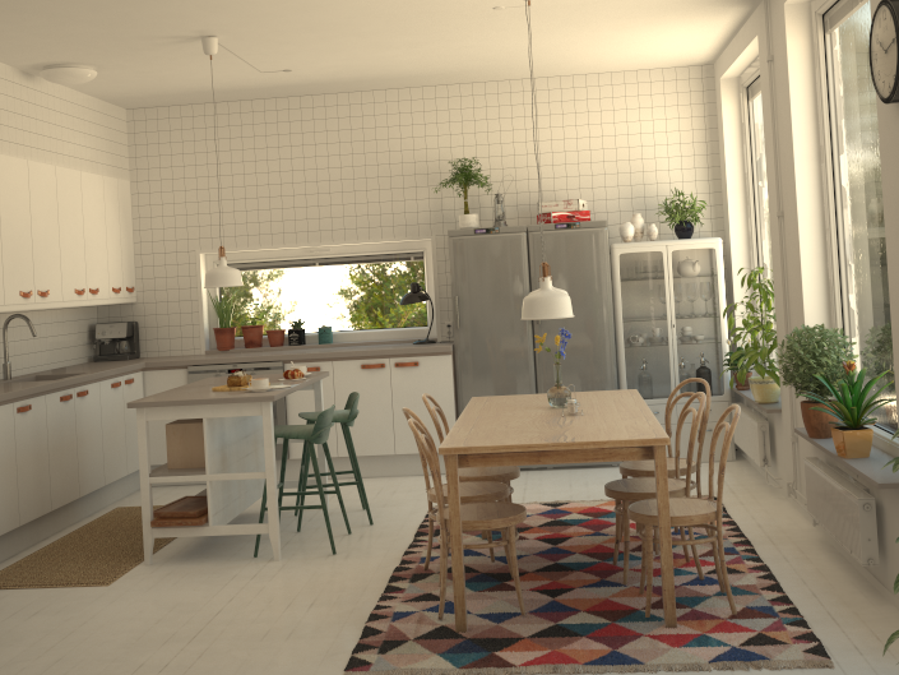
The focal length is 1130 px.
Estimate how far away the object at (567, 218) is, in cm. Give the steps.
Edge pixels: (536, 218), (591, 216)
Actual size ≈ 40.4 cm
Size in the image = sqrt((591 - 536)^2 + (218 - 216)^2) = 55 px
Distance = focal length * actual size / size in the image = 1130 * 40.4 / 55 = 830.0 cm
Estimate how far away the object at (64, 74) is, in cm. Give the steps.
Edge pixels: (39, 71), (96, 76)
Actual size ≈ 36.9 cm
Size in the image = sqrt((96 - 39)^2 + (76 - 71)^2) = 57 px
Distance = focal length * actual size / size in the image = 1130 * 36.9 / 57 = 731.5 cm
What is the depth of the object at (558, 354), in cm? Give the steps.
Edge pixels: (560, 329), (561, 407)
Actual size ≈ 37.9 cm
Size in the image = sqrt((561 - 560)^2 + (407 - 329)^2) = 78 px
Distance = focal length * actual size / size in the image = 1130 * 37.9 / 78 = 549.1 cm
